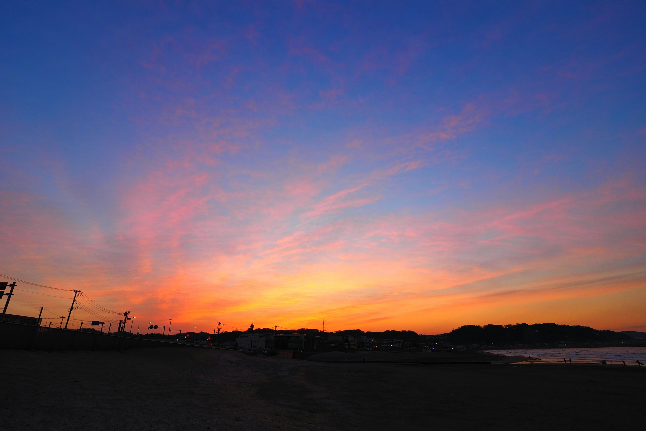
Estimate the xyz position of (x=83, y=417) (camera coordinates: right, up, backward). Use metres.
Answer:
(-7.09, -5.94, -10.03)

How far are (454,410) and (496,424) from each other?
3.28 meters

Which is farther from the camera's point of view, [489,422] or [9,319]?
[9,319]

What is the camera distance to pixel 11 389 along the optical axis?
11905 millimetres

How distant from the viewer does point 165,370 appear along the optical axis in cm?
2716

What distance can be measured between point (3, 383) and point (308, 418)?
1204 centimetres

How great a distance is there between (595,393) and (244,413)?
25.9 meters

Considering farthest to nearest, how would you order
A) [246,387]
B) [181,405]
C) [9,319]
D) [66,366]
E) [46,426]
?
[9,319] > [246,387] > [66,366] > [181,405] > [46,426]

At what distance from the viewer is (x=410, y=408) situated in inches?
769

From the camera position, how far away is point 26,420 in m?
8.94

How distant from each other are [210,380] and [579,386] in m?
30.4

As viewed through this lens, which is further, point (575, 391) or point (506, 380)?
point (506, 380)

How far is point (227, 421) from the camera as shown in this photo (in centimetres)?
1255

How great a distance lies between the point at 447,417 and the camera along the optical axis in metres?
17.4

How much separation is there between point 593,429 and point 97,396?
20.9 meters

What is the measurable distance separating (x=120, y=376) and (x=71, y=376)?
3544 millimetres

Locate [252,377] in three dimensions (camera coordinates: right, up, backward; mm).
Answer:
(-7271, -16501, -35176)

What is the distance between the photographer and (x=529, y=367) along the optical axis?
5478 centimetres

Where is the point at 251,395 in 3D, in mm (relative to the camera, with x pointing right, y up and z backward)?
(-4495, -11102, -21301)

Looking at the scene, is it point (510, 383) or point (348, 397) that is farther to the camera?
point (510, 383)

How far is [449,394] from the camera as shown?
967 inches

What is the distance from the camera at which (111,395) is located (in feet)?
46.3

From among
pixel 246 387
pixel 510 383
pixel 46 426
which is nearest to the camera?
pixel 46 426
